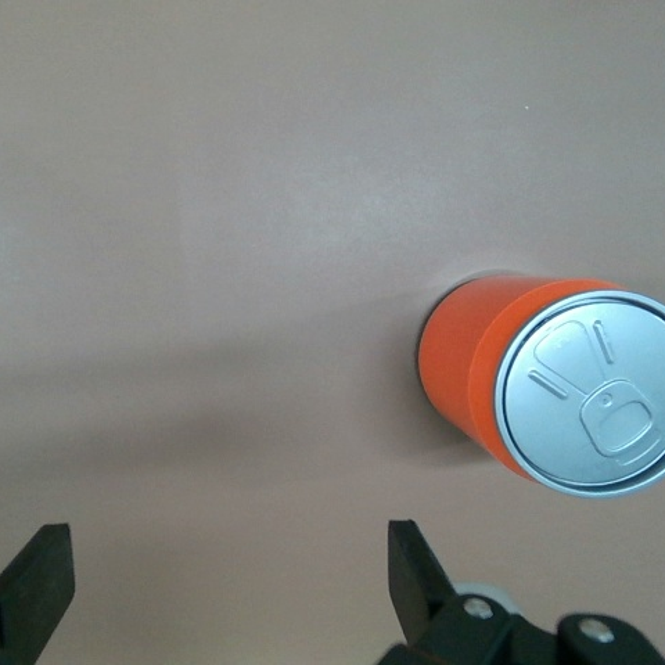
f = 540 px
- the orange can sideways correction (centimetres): right 25.2
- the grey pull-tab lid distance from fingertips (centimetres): 37.0
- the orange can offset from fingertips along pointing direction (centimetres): 25.0
